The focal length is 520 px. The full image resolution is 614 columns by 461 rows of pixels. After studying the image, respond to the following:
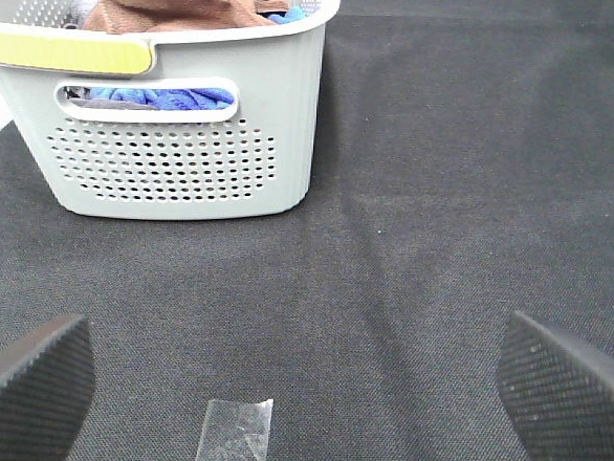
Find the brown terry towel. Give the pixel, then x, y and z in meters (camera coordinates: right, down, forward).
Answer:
[174,6], at (-0.129, -0.217, 0.496)

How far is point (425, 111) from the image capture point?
582 millimetres

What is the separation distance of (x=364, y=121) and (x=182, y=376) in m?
0.333

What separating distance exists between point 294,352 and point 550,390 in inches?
11.94

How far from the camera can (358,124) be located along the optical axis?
0.566 m

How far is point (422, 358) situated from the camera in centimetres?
39.4

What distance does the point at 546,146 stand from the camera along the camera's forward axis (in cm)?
54.9

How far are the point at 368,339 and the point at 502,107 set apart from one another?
1.111 ft

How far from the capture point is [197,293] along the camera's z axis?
425 millimetres

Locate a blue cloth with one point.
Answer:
[158,93]

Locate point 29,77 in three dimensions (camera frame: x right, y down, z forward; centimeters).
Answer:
(-17.7, -9.8, 32.8)

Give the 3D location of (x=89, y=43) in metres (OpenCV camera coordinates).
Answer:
(-0.125, -0.108, 0.296)

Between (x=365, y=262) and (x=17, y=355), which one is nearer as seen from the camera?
(x=17, y=355)

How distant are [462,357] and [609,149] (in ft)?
1.011

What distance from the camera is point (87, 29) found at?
0.494 meters

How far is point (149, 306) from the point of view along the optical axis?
417 mm

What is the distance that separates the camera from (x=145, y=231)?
1.526ft

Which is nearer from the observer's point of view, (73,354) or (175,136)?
(73,354)

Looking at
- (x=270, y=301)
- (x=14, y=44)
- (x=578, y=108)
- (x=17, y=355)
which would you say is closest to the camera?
(x=17, y=355)
